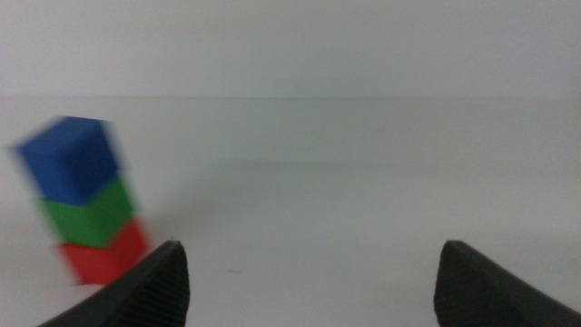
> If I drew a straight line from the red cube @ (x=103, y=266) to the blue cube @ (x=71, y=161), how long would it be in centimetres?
10.9
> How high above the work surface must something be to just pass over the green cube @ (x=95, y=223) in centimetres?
7.9
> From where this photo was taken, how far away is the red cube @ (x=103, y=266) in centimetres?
36.6
